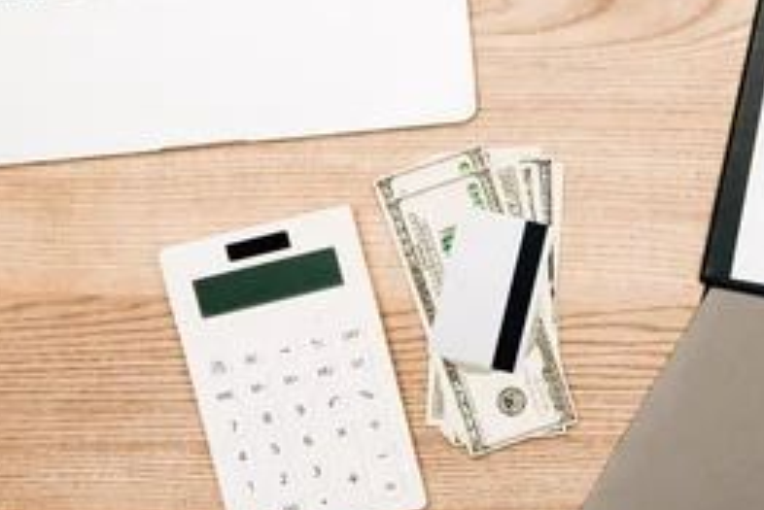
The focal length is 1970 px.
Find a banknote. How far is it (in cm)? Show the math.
Pixel: (424, 263)
Opposite edges: (450, 155), (508, 444)
Apparent span = sqrt((508 - 450)**2 + (444 - 155)**2) = 295 px
Real span ~ 16.1 cm
Depth = focal length * real span / apparent span = 1970 * 16.1 / 295 = 107.5 cm
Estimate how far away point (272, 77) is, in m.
1.067
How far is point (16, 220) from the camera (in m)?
1.085
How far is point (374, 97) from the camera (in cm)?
106.6
